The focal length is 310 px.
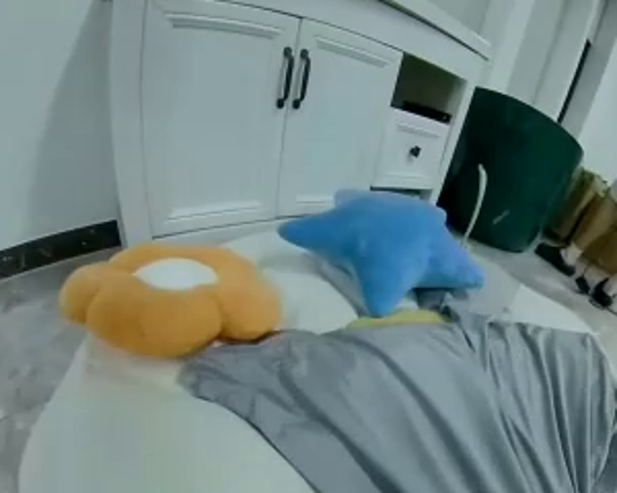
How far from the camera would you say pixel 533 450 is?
9.02 inches

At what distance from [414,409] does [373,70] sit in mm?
766

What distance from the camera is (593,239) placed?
1.404 metres

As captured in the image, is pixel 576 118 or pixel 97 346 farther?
pixel 576 118

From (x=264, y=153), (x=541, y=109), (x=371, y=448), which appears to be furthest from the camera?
(x=541, y=109)

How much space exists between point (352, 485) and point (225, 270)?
1.210ft

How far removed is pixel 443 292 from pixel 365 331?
0.790 ft

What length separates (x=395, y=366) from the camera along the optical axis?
33.2 cm

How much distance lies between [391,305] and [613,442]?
37.4 centimetres

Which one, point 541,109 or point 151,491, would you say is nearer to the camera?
point 151,491

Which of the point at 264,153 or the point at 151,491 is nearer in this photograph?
the point at 151,491

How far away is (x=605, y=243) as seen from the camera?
1663 mm

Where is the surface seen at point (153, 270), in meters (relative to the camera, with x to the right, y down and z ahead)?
(-0.222, 0.025, 0.443)

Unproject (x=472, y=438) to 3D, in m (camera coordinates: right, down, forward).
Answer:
(0.163, 0.186, 0.242)

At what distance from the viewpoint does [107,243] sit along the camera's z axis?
1.023 meters

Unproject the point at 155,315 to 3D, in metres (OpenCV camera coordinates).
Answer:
(-0.176, 0.069, 0.343)

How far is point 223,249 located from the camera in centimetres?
56.6

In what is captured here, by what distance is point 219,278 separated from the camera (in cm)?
45.6

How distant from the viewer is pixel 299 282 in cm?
57.1

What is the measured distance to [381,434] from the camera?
10.09 inches

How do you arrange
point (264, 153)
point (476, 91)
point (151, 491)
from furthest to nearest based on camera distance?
point (476, 91)
point (264, 153)
point (151, 491)

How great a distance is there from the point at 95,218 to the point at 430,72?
1148 millimetres

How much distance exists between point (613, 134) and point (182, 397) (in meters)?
4.583
